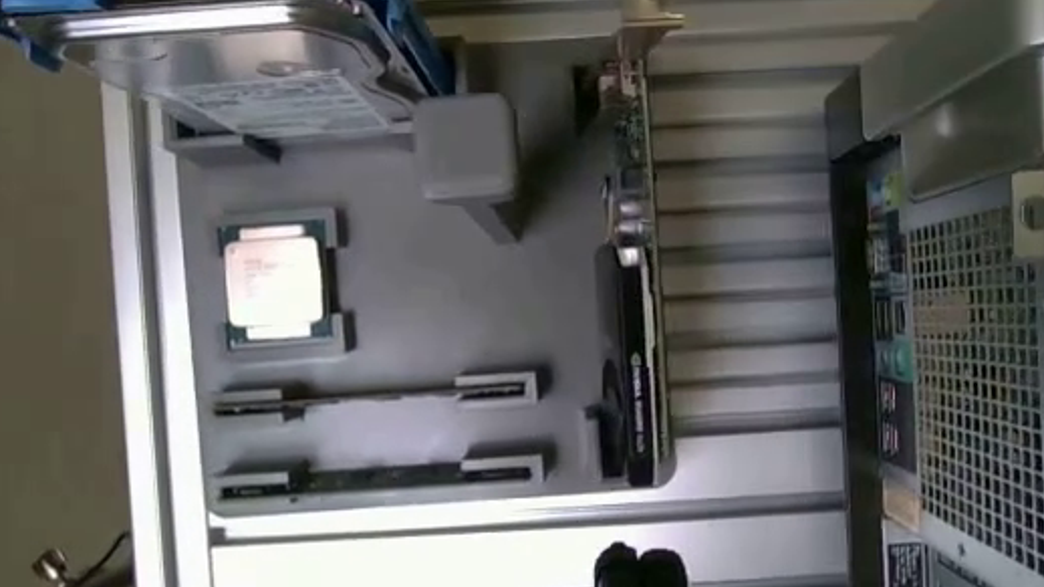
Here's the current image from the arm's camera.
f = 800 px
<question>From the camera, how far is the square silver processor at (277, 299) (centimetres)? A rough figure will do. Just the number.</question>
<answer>34</answer>
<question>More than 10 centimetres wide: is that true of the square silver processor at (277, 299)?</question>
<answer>No.</answer>
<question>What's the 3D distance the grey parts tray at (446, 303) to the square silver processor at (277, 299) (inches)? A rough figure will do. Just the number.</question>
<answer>3</answer>
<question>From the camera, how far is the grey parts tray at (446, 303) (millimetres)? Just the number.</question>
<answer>358</answer>
